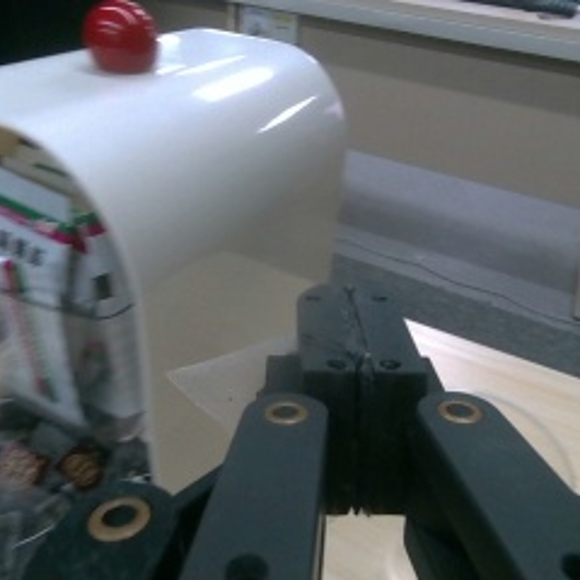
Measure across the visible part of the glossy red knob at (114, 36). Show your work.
Actual size ~ 2.5 cm
Opposite edges: (83, 36), (155, 36)
Size in pixels = 155 - 83 = 72 px
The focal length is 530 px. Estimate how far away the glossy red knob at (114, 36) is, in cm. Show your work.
Depth = focal length * actual size / size in pixels = 530 * 2.5 / 72 = 18.4 cm
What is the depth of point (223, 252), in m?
0.19
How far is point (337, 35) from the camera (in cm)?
142.8
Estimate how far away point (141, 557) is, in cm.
5.0
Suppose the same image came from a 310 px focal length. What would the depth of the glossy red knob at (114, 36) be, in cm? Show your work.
Depth = focal length * actual size / size in pixels = 310 * 2.5 / 72 = 10.8 cm
